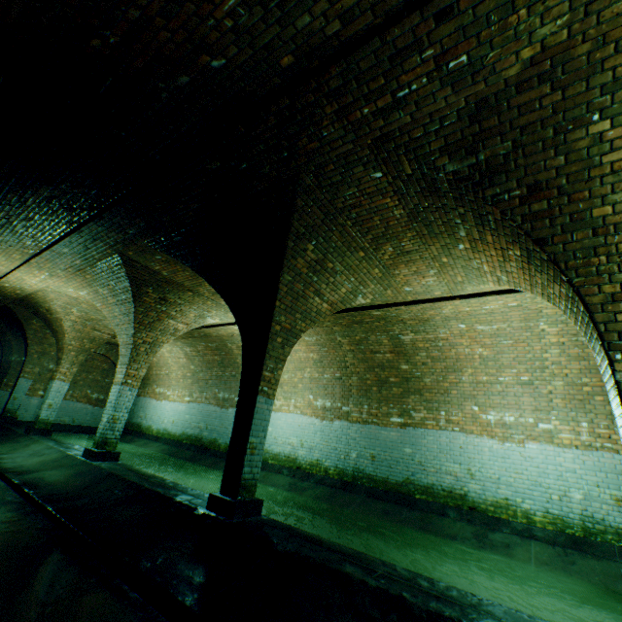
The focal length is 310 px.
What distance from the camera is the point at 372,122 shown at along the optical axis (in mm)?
3082

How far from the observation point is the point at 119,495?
566cm

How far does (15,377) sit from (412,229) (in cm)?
1758

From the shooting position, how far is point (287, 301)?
5.57 m

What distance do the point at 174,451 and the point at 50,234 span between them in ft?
32.6

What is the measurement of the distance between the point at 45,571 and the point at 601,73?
7.15 meters

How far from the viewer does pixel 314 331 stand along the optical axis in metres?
9.70

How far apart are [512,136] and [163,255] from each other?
611cm

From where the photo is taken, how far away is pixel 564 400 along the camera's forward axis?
678 centimetres

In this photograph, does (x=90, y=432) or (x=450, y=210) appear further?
(x=90, y=432)

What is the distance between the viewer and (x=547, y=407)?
6922mm

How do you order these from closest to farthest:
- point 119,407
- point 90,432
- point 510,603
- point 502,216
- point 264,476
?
point 502,216 < point 510,603 < point 119,407 < point 264,476 < point 90,432

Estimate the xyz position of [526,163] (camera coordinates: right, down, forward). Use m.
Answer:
(2.10, -1.44, 3.04)

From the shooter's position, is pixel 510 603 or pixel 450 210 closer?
pixel 450 210

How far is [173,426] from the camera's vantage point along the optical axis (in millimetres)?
14328

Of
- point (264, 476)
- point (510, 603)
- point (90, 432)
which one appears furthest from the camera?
point (90, 432)

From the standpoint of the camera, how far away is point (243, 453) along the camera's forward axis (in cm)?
505

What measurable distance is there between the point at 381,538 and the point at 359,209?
6.58m

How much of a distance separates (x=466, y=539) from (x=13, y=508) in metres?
8.34

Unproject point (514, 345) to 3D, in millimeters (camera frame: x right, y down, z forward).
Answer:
(4665, 790, 7125)

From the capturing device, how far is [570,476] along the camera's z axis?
20.9ft

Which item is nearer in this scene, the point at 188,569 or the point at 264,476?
the point at 188,569

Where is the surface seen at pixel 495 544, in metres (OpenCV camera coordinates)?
(3.68, 4.67, 6.22)
